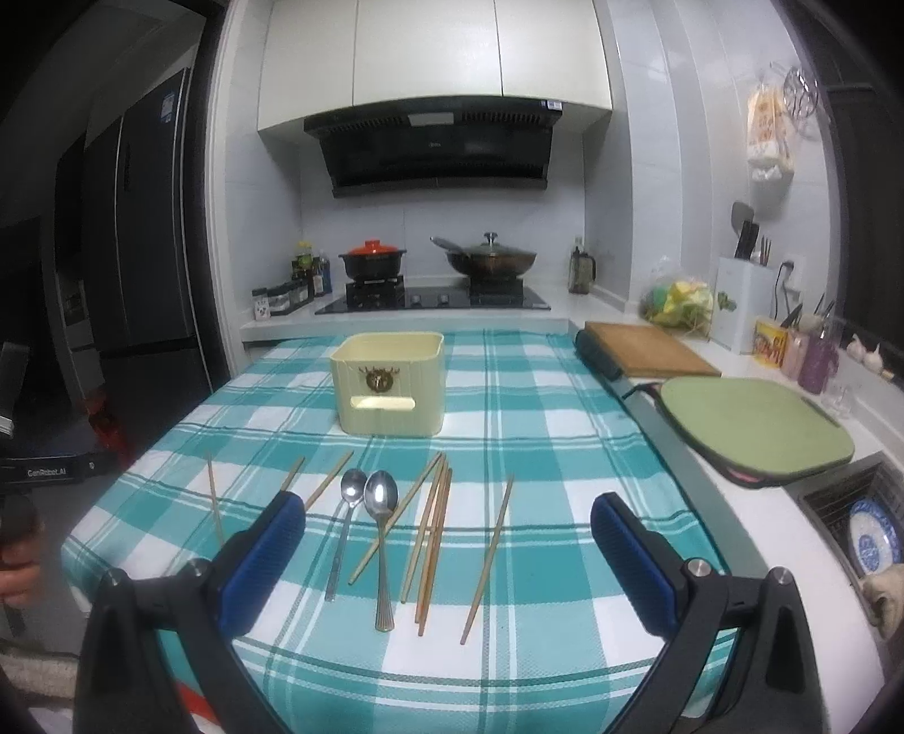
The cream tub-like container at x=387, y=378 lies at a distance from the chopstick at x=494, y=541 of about 259 mm.
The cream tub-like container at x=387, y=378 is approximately 163 mm in width.
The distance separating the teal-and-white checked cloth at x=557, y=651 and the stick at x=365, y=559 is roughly 200 mm.
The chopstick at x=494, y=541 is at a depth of 330 mm.
